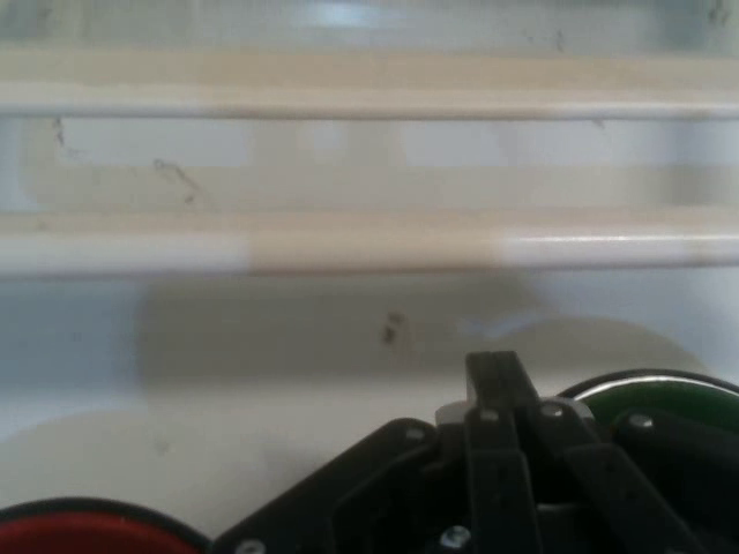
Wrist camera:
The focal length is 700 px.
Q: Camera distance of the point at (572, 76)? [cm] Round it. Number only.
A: 19
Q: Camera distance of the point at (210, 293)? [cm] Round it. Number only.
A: 32
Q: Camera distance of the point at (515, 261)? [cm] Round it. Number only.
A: 18
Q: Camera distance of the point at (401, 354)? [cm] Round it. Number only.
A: 31
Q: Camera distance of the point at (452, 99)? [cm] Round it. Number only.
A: 18
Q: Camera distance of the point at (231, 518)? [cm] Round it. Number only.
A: 28
